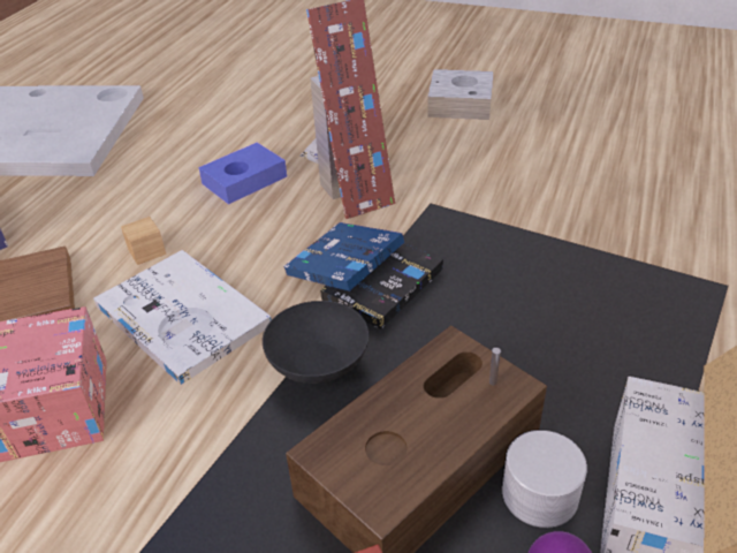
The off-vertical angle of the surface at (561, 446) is 90 degrees.
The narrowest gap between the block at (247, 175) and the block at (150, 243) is 84 mm.
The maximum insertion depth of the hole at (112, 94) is 8 mm.
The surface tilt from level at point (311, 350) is 1 degree.
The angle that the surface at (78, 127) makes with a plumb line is 90 degrees.
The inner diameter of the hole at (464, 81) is 32 mm.
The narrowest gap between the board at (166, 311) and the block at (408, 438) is 140 mm.
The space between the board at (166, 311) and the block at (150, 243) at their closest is 18 mm.
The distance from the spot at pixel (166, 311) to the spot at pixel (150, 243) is 91 mm.
